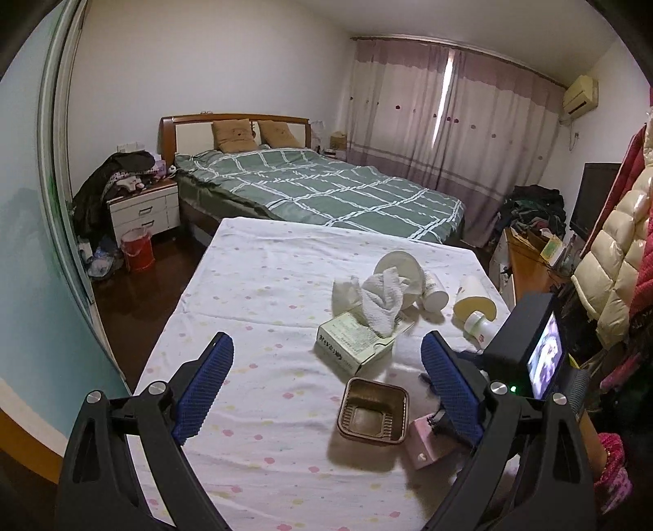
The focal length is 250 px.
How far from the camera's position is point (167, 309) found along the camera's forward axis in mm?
1253

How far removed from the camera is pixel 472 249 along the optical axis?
8.852 ft

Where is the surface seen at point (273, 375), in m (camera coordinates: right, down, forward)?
(-0.058, 0.121, 0.266)

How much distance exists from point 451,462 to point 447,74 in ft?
11.883

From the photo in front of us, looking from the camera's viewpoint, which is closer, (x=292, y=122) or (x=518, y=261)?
(x=518, y=261)

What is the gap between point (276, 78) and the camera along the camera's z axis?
2.229 m

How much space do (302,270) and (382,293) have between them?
6.39 inches

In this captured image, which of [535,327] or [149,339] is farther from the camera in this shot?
[149,339]

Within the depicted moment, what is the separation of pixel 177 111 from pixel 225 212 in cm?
130.0

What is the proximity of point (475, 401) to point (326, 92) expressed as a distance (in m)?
3.796

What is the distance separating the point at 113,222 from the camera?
50.78 inches

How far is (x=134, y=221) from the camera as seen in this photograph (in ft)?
4.731

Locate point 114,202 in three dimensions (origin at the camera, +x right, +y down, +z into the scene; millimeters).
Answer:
(-1450, -461, 1241)

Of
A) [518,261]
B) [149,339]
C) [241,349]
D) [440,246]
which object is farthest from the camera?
[518,261]

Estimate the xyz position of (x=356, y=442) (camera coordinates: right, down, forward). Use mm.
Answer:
(33, 174, 209)

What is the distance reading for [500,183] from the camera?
235.8 cm

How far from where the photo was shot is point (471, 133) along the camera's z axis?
2.352m

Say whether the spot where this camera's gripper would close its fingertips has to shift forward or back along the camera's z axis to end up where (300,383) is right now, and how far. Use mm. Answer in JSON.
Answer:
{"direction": "forward", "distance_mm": 133}

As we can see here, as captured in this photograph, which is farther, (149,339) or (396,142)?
(396,142)

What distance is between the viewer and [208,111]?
6.132ft

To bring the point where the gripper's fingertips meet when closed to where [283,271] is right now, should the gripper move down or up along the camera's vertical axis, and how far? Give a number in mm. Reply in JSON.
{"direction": "up", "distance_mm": 31}

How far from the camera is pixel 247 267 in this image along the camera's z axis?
434 mm

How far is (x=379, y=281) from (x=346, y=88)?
149.64 inches

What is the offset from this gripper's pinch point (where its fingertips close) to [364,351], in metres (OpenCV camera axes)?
(0.047, 0.061, 0.148)

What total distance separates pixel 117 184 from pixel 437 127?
338.0 cm

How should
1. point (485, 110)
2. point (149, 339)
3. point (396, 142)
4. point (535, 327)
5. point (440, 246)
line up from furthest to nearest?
point (396, 142), point (485, 110), point (149, 339), point (440, 246), point (535, 327)

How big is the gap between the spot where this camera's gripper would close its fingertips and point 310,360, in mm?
181
